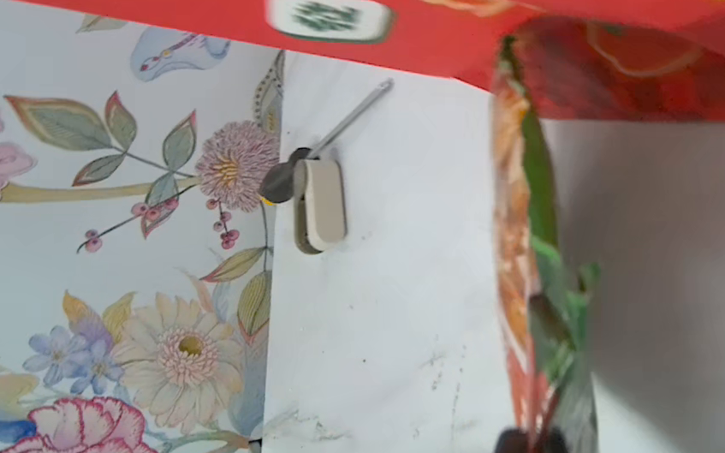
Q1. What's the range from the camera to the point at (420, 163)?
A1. About 13.1 inches.

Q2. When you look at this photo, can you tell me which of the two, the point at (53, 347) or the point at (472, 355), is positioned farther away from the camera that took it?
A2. The point at (53, 347).

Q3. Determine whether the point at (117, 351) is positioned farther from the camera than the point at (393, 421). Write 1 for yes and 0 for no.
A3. 1

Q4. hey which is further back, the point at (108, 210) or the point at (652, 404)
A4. The point at (108, 210).

